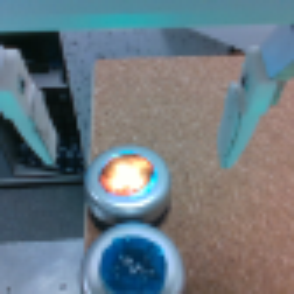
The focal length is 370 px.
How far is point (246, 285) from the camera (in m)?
0.266
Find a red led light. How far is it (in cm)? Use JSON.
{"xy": [127, 176], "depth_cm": 27.9}
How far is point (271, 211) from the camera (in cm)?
30.8
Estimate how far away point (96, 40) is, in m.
1.007
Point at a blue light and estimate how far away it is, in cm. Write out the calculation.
Pixel: (134, 267)
Endpoints: (85, 259), (180, 259)
Apparent size = 180 - 85 = 95 px
True size ≈ 6.0 cm
Depth = focal length · true size / apparent size = 370 · 6.0 / 95 = 23.4 cm
